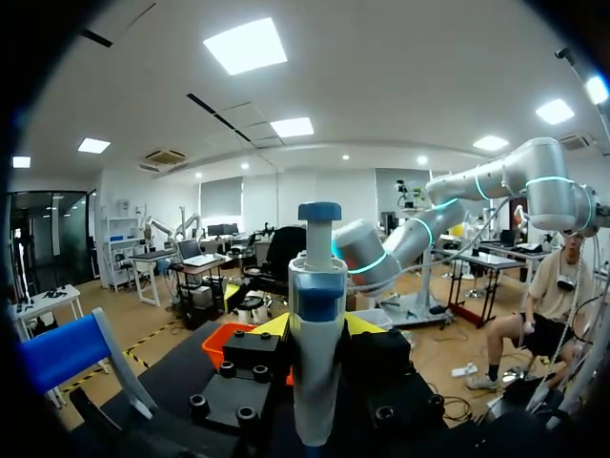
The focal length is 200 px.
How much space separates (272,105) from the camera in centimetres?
211.8

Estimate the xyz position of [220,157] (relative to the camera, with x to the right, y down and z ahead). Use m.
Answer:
(-1.979, -1.692, 3.679)

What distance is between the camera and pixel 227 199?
557.0cm

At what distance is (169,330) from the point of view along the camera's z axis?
168.5 centimetres

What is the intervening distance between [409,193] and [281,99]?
1871mm

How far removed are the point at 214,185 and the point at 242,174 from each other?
1.182m

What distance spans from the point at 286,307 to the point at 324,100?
2680 mm

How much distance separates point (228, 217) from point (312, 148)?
3.407 m

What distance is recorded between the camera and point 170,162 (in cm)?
332.7

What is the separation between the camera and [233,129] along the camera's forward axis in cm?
262.7

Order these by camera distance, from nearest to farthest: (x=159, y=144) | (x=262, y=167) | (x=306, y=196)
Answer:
(x=159, y=144) → (x=262, y=167) → (x=306, y=196)

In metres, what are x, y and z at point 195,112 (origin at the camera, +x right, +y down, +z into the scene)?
(-1.523, -1.617, 1.878)

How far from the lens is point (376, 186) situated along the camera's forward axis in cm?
508.9

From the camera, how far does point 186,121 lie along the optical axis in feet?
6.663

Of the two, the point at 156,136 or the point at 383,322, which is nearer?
the point at 383,322

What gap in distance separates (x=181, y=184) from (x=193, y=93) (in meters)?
4.489

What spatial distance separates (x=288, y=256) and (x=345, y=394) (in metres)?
0.351

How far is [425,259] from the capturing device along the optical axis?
2100 millimetres

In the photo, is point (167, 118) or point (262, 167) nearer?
point (167, 118)

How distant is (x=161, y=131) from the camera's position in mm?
2037

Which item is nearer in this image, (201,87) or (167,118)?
(201,87)

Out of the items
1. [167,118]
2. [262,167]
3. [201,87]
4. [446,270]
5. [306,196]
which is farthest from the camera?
[306,196]

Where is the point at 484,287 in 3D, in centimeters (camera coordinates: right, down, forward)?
(299.0, 86.6, 255.4)
